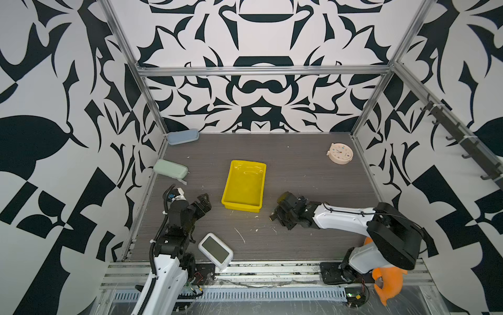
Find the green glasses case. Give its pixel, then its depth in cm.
(164, 167), 104.1 cm
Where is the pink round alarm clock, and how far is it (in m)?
(339, 153), 1.100 m
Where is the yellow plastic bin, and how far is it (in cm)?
(244, 189), 97.3 cm
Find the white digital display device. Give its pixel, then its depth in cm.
(222, 256), 75.7 cm
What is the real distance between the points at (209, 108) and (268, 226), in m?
0.72
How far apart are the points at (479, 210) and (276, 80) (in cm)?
88.3
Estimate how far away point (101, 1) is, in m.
0.73
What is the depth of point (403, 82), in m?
0.87
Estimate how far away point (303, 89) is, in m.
1.06
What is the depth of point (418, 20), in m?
0.78
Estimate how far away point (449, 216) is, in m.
0.69
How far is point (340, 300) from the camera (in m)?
0.70
